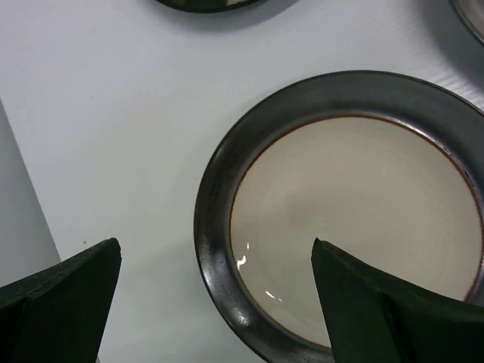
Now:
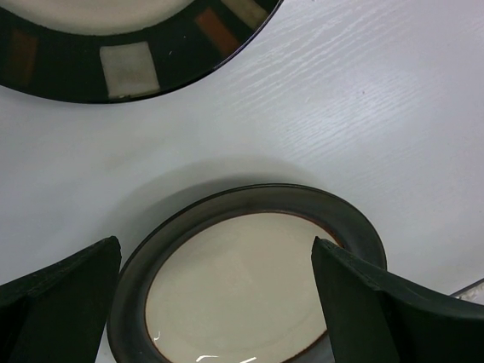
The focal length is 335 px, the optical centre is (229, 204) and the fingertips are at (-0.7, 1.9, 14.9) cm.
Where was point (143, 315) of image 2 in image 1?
[228, 230]
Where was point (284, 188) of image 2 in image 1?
[376, 80]
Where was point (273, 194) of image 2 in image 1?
[362, 89]
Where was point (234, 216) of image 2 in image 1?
[320, 120]
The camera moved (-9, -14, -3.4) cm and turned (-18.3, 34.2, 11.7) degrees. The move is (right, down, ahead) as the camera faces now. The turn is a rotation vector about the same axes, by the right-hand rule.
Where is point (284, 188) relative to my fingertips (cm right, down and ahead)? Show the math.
In image 1: (376, 80)
Lens distortion: small
With the camera's turn undone = (376, 80) rotated by (18.3, -34.2, -11.7) degrees = (130, -64)
Disparity in y = -64 - 188 = -252 px
Pixels from centre = -64 - 204 = -268 px
Depth = (focal length × move down - pixels from centre × move ahead) / disparity = (335 × (-14) - (-268) × (-3.4)) / (-252) = (-4690 - 911.2) / (-252) = -5601.2 / (-252) = 22.2 cm
Right of the camera = (x - centre x) × depth / focal length = (284 - 229) × 22.2 / 335 = 3.6 cm
Down from the camera = (y - centre y) × depth / focal length = (188 - 204) × 22.2 / 335 = -1.1 cm
Offset = (right, down, depth) - fingertips = (3.6, -1.1, 22.2) - (-0.7, 1.9, 14.9) = (4.3, -3.0, 7.3) cm
Is that point where the fingertips would close? no
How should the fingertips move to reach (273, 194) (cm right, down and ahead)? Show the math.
In image 1: (362, 89)
Lens distortion: small
With the camera's turn undone = (362, 89) rotated by (18.3, -34.2, -11.7) degrees = (116, -54)
Disparity in y = -54 - 194 = -248 px
Pixels from centre = -54 - 204 = -258 px
Depth = (focal length × move down - pixels from centre × move ahead) / disparity = (335 × (-14) - (-258) × (-3.4)) / (-248) = (-4690 - 877.2) / (-248) = -5567.2 / (-248) = 22.4 cm
Right of the camera = (x - centre x) × depth / focal length = (273 - 229) × 22.4 / 335 = 2.9 cm
Down from the camera = (y - centre y) × depth / focal length = (194 - 204) × 22.4 / 335 = -0.7 cm
Offset = (right, down, depth) - fingertips = (2.9, -0.7, 22.4) - (-0.7, 1.9, 14.9) = (3.6, -2.6, 7.5) cm
Is that point where the fingertips would close? no
